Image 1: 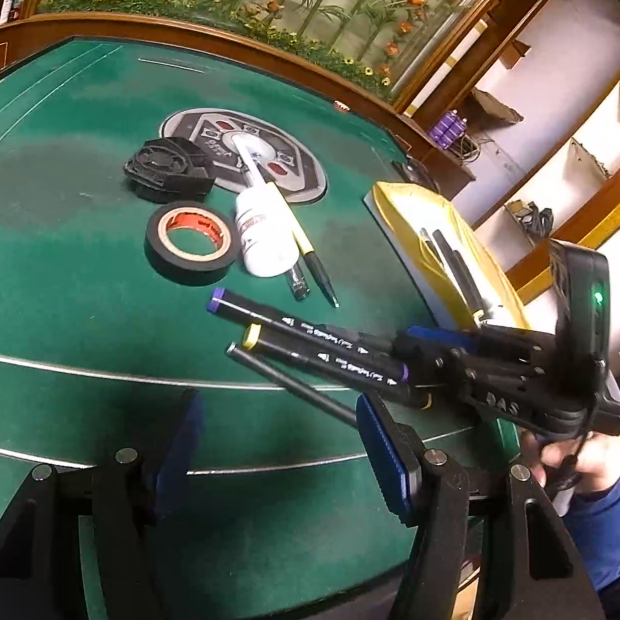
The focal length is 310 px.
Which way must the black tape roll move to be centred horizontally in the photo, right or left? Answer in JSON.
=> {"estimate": "right"}
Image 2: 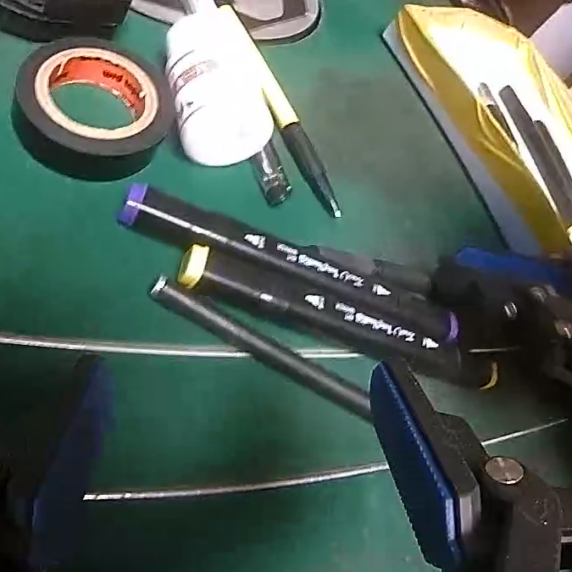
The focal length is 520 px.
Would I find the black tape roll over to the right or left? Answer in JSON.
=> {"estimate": "left"}
